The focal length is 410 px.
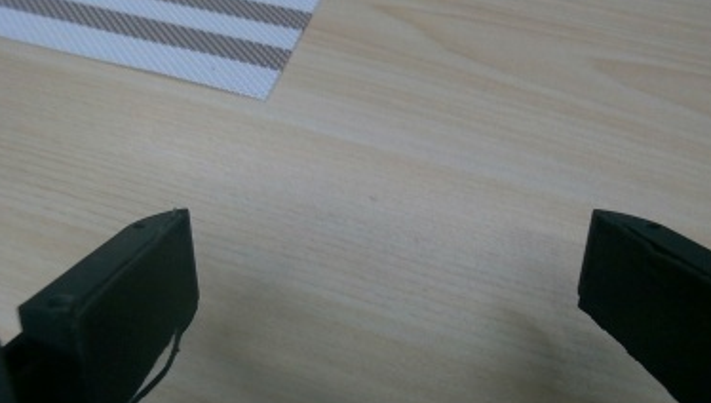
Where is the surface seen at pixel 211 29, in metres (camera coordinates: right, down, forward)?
(-0.055, -0.066, 0.155)

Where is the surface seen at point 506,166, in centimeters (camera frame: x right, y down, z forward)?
(4.8, -1.1, 13.0)

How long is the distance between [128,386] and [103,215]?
6.8 cm

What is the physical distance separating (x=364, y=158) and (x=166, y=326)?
0.248ft

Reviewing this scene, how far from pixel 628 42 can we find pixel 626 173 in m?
0.066

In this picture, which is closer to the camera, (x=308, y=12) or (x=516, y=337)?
(x=516, y=337)

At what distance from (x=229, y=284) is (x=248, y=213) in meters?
0.021

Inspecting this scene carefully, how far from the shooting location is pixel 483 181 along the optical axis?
12.7cm

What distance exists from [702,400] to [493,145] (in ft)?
0.282

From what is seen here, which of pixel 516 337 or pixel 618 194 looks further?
pixel 618 194

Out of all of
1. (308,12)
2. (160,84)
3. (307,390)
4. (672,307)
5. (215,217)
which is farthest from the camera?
(308,12)

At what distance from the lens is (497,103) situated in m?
0.143

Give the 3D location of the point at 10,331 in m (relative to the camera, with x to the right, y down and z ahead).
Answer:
(-0.084, 0.032, 0.100)

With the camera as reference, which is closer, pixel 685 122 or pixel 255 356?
pixel 255 356

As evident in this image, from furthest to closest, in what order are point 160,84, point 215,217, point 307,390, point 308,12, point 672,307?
point 308,12
point 160,84
point 215,217
point 307,390
point 672,307

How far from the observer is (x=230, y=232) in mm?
115

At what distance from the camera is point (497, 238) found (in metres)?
0.118

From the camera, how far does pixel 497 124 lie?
139mm

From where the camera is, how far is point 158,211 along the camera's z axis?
117 mm

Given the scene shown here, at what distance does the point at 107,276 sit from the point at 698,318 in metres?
0.088

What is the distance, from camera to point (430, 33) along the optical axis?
16.0cm

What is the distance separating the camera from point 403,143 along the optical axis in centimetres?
13.3

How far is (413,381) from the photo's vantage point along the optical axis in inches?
3.88
